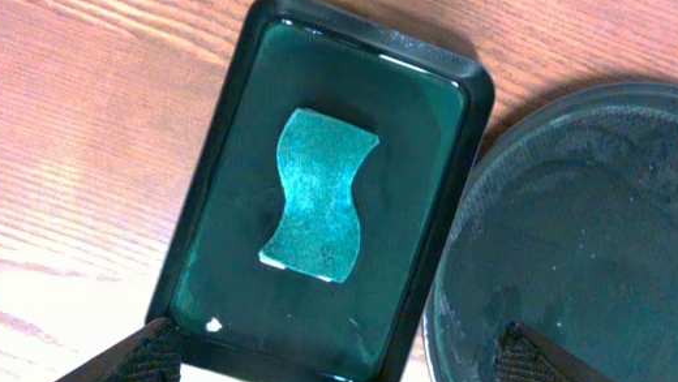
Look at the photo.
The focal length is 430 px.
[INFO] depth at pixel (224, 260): 13 inches
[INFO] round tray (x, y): (609, 245)
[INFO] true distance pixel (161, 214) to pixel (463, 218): 9 inches
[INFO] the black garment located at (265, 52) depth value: Not in frame
